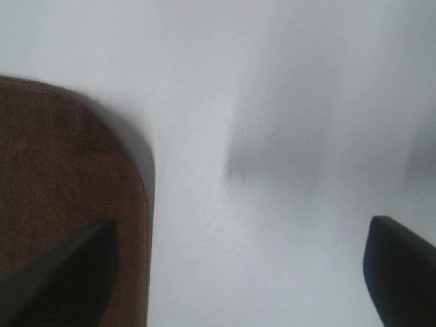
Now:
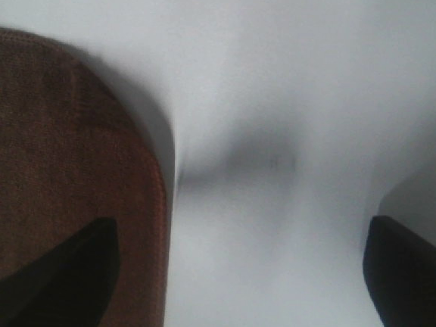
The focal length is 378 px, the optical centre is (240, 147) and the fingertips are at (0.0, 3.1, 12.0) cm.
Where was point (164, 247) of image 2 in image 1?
[147, 247]
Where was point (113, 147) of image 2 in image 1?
[107, 169]
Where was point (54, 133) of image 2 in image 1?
[60, 160]
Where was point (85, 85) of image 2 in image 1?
[86, 121]
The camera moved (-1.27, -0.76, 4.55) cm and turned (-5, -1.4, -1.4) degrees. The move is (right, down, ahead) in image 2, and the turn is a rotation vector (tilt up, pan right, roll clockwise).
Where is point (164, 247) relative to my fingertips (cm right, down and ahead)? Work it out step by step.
Same point in image 1: (147, 247)
Lens distortion: small
Corrected for the turn = (147, 247) rotated by (5, 1.4, 1.4) degrees = (156, 210)
Parallax in y = 210 - 247 = -37 px
Pixels from centre = 210 - 147 = 63 px
Depth = (focal length * move down - pixels from centre * move ahead) / parallax = (378 * (-0.76) - 63 * 4.55) / (-37) = (-287.28 - 286.65) / (-37) = -573.93 / (-37) = 15.5 cm
Right of the camera = (x - centre x) * depth / focal length = (164 - 240) * 15.5 / 378 = -3.1 cm
Down from the camera = (y - centre y) * depth / focal length = (247 - 147) * 15.5 / 378 = 4.1 cm
Offset = (right, down, depth) - fingertips = (-3.1, 4.1, 15.5) - (0.0, 3.1, 12.0) = (-3.1, 1.0, 3.5) cm
Between the fingers? no
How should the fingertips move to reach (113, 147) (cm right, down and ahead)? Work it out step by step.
Same point in image 1: (107, 169)
Lens distortion: small
Corrected for the turn = (107, 169) rotated by (5, 1.4, 1.4) degrees = (117, 133)
Parallax in y = 133 - 147 = -14 px
Pixels from centre = 133 - 147 = -14 px
Depth = (focal length * move down - pixels from centre * move ahead) / parallax = (378 * (-0.76) - (-14) * 4.55) / (-14) = (-287.28 - (-63.7)) / (-14) = -223.58 / (-14) = 16.0 cm
Right of the camera = (x - centre x) * depth / focal length = (113 - 240) * 16.0 / 378 = -5.4 cm
Down from the camera = (y - centre y) * depth / focal length = (147 - 147) * 16.0 / 378 = 0.0 cm
Offset = (right, down, depth) - fingertips = (-5.4, 0.0, 16.0) - (0.0, 3.1, 12.0) = (-5.4, -3.1, 4.0) cm
Between the fingers? no
